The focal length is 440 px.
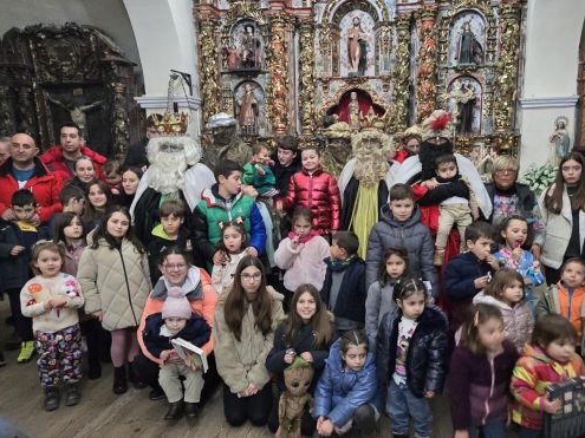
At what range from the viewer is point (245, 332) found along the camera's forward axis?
2.86 meters

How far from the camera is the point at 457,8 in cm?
681

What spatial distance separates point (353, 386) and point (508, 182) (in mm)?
1911

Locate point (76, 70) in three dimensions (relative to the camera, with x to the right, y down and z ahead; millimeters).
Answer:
(-3448, -2392, 7378)

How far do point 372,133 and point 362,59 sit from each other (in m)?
4.33

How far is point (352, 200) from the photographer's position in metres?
3.77

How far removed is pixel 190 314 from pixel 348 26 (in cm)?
637

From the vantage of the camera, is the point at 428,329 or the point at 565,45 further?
the point at 565,45

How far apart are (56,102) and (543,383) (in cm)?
794

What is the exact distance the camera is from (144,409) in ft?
10.3

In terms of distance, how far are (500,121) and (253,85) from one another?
4220 millimetres

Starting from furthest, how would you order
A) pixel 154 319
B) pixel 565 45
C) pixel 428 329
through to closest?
1. pixel 565 45
2. pixel 154 319
3. pixel 428 329

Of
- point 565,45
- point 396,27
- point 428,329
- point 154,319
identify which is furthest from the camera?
point 396,27

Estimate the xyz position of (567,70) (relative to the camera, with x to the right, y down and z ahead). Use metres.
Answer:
(4.08, -2.21, 6.17)

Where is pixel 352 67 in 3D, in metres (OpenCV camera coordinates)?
(1.06, -2.64, 7.58)

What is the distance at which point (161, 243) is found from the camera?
3446mm

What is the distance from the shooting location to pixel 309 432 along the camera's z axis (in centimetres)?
272

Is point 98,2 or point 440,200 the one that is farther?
point 98,2

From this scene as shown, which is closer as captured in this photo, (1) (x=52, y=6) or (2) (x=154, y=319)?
(2) (x=154, y=319)

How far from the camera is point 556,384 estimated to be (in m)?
1.98

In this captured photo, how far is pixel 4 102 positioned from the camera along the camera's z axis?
748cm

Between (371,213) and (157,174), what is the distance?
190 cm

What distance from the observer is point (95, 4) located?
7535mm
